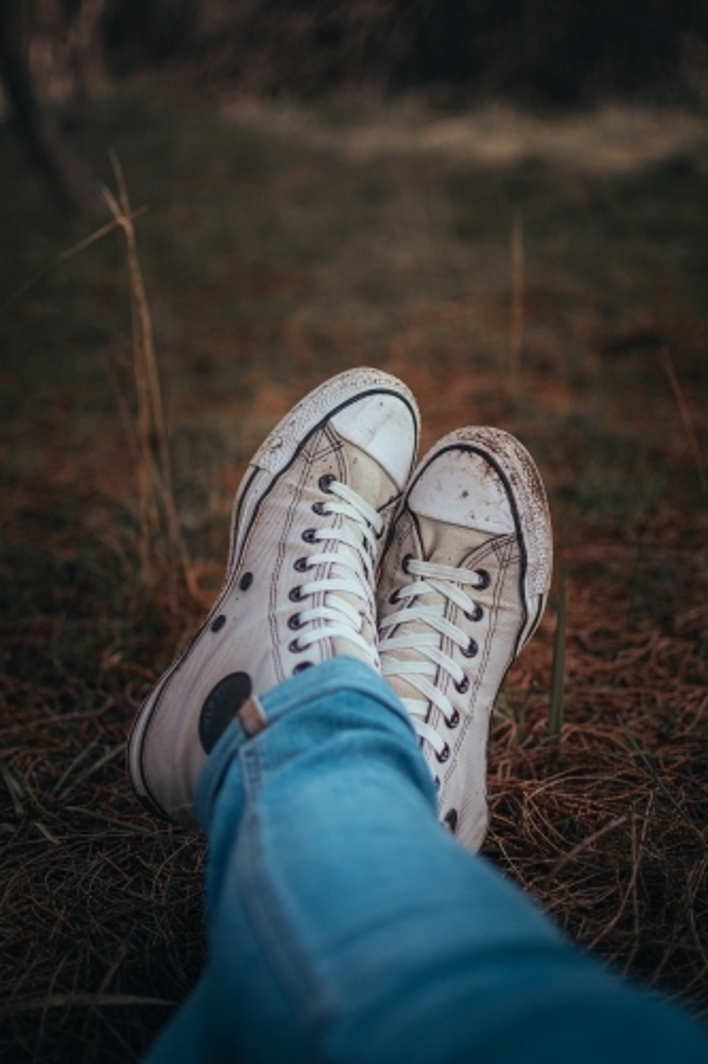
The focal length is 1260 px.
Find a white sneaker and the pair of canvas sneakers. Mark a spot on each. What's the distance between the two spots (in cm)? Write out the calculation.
White sneaker: pixel (285, 577), depth: about 63.9 cm
Pair of canvas sneakers: pixel (362, 586), depth: about 64.6 cm
Difference in the image plane: about 3.9 cm
Depth difference = 64.6 - 63.9 = 0.7 cm
Total distance = sqrt(difference in the image plane^2 + depth difference^2) = sqrt(3.9^2 + 0.7^2) = 4.0 cm
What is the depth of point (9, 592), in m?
0.79
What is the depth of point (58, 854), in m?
0.60
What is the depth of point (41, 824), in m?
0.61
